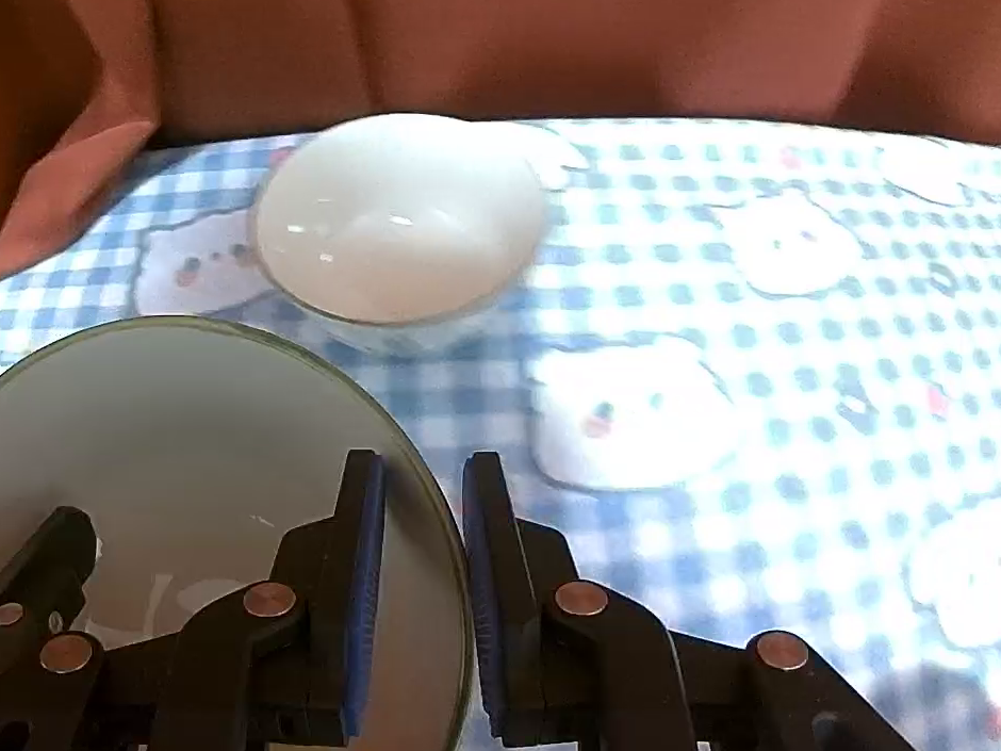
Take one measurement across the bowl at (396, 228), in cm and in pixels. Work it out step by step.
True size ≈ 12.0 cm
Edges: (316, 317), (487, 124)
Apparent size = sqrt((487 - 316)^2 + (317 - 124)^2) = 258 px
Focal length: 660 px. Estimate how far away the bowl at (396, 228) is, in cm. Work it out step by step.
Depth = focal length * true size / apparent size = 660 * 12.0 / 258 = 30.7 cm
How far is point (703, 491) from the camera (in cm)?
26.1
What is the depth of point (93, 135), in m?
0.337
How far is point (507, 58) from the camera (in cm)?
38.0
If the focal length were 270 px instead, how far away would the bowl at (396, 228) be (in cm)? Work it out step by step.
Depth = focal length * true size / apparent size = 270 * 12.0 / 258 = 12.6 cm
